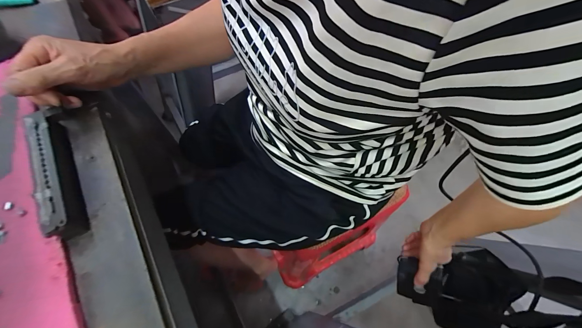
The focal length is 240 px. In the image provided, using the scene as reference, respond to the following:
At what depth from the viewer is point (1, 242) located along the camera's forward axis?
0.232 metres

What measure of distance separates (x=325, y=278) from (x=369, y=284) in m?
0.152

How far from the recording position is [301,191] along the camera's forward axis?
373 mm

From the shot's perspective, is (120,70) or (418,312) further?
(418,312)

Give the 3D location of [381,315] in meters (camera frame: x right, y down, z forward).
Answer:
(0.290, 0.483, 0.779)

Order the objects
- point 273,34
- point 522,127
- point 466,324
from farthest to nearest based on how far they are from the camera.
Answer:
point 466,324, point 273,34, point 522,127

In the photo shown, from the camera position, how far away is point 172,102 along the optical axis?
1.000 metres

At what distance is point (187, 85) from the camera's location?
2.129 ft

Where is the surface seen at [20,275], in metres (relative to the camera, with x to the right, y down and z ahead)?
(-0.246, 0.101, 0.222)

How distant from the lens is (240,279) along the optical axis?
84.3 centimetres

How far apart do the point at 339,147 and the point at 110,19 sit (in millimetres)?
1328

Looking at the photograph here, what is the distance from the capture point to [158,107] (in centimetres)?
105.8

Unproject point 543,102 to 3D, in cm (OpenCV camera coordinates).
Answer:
(11.0, -2.7, 10.7)

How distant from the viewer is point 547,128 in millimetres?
113

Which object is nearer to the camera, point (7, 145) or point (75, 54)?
point (75, 54)

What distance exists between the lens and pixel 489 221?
0.318 metres

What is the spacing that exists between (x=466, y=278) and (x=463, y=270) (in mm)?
14

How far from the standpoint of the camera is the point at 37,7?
403 mm

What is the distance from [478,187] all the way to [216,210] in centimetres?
40.0

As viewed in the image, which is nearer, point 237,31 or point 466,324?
point 237,31

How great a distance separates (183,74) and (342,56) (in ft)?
1.898

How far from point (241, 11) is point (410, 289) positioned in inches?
21.77

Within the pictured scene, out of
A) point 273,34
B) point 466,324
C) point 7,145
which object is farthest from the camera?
point 466,324
